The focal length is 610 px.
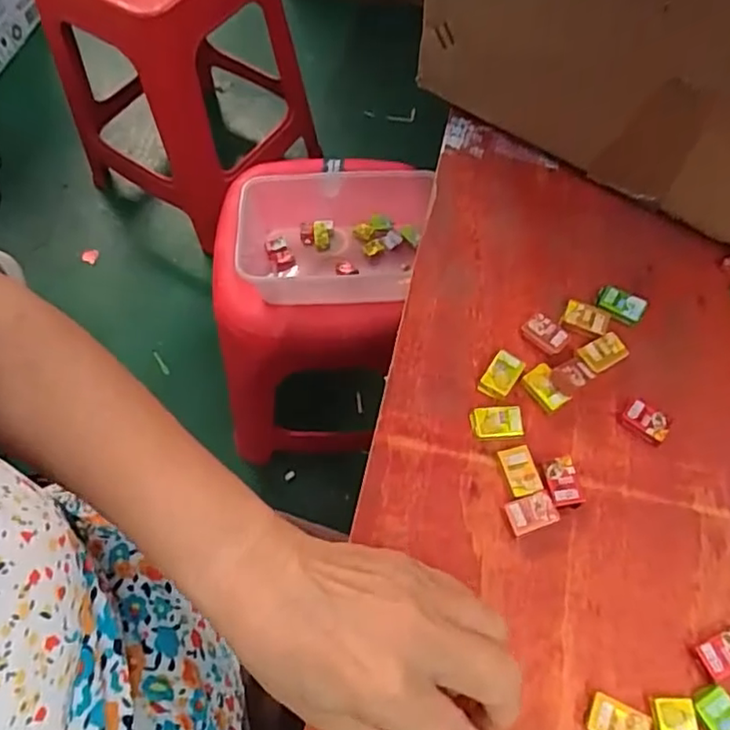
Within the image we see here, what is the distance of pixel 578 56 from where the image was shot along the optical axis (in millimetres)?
374

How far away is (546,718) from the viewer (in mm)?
276

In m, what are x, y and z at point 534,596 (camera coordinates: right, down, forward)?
(0.083, 0.113, 0.300)

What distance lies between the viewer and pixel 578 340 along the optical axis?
1.167ft

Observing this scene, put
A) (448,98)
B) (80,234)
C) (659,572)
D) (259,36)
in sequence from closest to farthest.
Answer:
(659,572) → (448,98) → (259,36) → (80,234)

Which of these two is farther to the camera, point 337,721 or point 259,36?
point 259,36

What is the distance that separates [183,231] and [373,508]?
3.344 feet

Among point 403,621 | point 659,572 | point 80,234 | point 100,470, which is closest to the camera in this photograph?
point 403,621

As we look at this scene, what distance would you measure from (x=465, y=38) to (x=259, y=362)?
478 millimetres

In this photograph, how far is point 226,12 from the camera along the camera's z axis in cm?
95.9

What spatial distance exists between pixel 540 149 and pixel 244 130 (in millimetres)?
1078

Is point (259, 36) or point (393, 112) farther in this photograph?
point (393, 112)

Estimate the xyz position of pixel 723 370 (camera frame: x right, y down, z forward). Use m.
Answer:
(0.206, 0.003, 0.353)

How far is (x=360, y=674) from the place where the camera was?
0.223m

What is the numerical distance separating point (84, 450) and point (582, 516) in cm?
24.3

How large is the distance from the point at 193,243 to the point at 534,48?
3.101 feet

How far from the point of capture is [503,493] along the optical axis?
1.058ft

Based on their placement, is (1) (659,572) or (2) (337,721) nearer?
(2) (337,721)

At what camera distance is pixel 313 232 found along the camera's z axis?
2.472 ft

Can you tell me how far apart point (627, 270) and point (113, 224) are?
1137mm

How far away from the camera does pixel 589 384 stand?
1.124 feet

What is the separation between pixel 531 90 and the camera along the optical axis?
1.354ft

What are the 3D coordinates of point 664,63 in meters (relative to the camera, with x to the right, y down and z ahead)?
(0.174, -0.175, 0.356)
